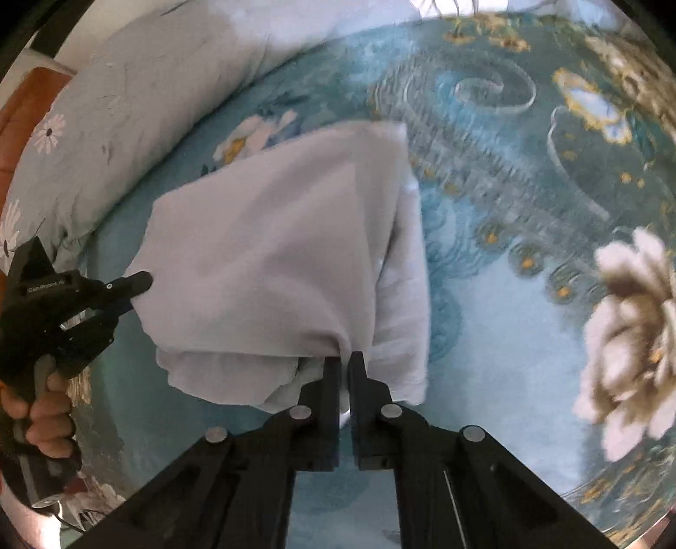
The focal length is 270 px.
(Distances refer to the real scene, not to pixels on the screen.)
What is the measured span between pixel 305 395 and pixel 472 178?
0.485ft

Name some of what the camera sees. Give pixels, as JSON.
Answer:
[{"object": "pale quilt", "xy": [136, 101]}]

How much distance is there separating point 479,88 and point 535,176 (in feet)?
0.273

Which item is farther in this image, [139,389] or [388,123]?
[139,389]

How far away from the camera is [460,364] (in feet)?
0.424

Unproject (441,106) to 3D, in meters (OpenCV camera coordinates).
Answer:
(0.073, -0.122, 0.155)

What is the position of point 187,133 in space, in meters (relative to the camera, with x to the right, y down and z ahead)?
(-0.181, -0.174, 0.254)

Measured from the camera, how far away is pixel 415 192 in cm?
14.8

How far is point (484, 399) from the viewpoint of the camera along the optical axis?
0.394ft

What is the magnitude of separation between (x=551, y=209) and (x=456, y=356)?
0.106 meters

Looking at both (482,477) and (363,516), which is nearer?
(482,477)

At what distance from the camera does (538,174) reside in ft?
0.408

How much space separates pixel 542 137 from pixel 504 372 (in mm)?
155

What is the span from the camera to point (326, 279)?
13.3 cm

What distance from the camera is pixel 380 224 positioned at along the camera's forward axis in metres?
0.142

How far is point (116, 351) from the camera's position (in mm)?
268

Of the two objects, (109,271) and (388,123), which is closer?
(388,123)

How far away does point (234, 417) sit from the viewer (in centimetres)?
18.2
